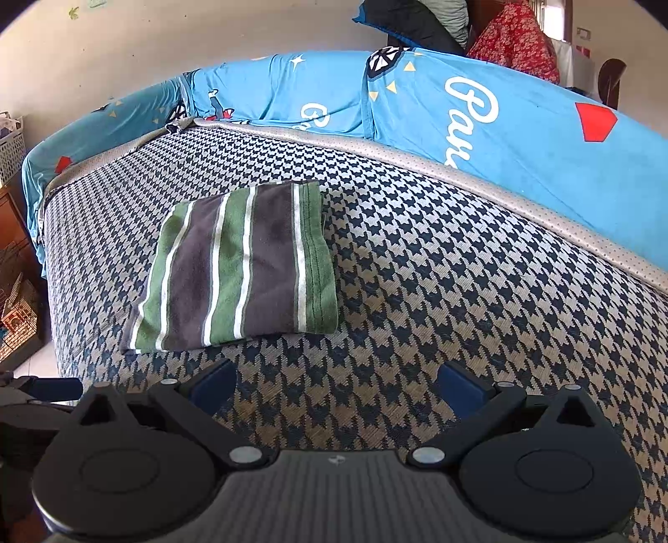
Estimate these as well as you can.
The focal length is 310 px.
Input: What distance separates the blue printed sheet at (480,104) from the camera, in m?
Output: 0.337
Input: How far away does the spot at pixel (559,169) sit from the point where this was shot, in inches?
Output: 11.8
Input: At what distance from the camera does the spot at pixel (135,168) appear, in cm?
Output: 58.1
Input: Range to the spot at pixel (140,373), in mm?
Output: 222
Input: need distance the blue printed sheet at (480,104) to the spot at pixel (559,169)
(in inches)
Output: 5.4
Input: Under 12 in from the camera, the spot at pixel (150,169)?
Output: Nope
